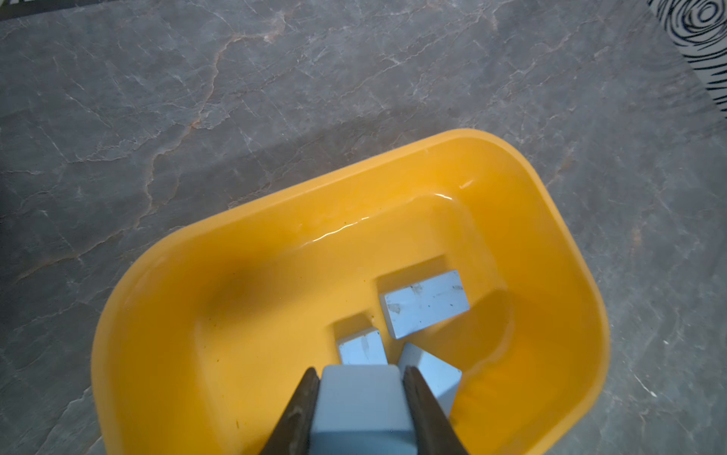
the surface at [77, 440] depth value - 142 mm
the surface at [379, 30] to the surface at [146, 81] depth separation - 57 mm
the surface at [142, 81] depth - 191 mm
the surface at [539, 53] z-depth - 289 mm
